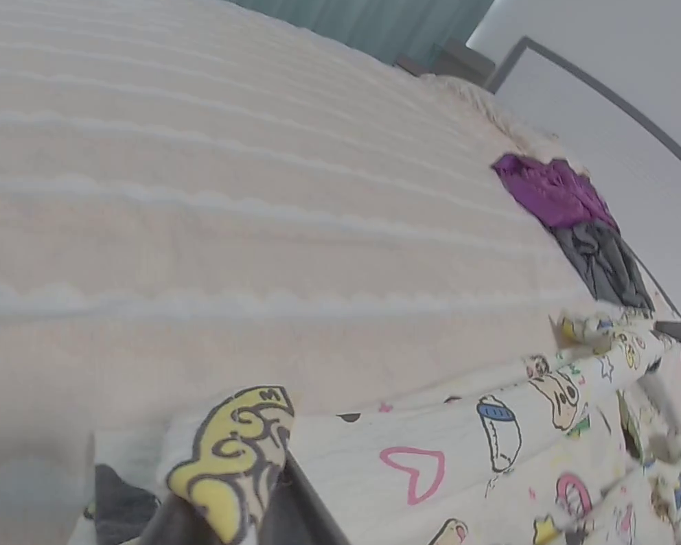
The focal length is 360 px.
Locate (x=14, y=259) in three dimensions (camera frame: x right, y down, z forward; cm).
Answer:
(-13.8, -0.3, 11.1)

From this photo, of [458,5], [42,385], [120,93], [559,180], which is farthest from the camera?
[458,5]

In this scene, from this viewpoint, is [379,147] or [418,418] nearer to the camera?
[418,418]

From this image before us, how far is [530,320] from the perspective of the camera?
0.331 m

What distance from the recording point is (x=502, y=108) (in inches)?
52.54

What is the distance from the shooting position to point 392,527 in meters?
0.113

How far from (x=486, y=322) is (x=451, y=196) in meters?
0.223

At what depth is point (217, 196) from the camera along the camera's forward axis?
21.3cm

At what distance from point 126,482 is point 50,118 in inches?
9.38

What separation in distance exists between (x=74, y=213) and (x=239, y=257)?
9.1 centimetres

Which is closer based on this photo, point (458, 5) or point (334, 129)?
point (334, 129)

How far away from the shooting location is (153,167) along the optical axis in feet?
0.657

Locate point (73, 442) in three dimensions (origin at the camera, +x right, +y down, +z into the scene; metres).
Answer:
(-0.082, 0.058, 0.088)

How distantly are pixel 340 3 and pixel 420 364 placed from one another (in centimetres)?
165.4

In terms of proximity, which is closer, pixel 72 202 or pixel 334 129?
pixel 72 202

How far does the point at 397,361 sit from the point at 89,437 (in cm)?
15.5

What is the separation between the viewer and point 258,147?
11.31 inches

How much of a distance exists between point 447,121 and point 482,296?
742mm

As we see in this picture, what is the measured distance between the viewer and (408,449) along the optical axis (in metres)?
0.135

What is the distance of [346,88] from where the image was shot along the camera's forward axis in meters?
0.611

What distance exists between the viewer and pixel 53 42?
0.812 ft

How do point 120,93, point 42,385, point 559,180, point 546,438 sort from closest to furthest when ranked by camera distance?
point 42,385 → point 546,438 → point 120,93 → point 559,180

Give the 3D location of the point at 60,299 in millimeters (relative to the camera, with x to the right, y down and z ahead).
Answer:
(-110, 13, 114)
